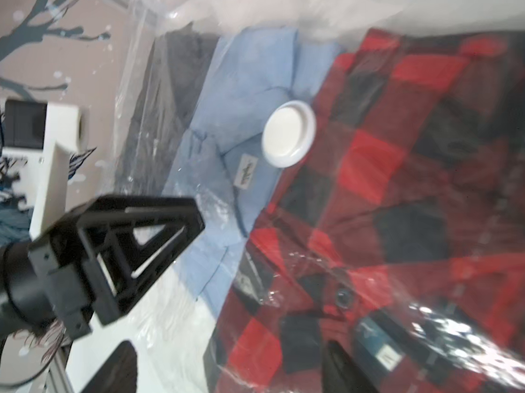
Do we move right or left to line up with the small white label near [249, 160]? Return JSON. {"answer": "right"}
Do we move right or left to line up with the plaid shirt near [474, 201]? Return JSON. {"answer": "right"}
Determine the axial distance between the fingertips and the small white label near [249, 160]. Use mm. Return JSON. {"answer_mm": 230}
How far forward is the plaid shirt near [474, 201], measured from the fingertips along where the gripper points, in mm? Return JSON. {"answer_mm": 82}
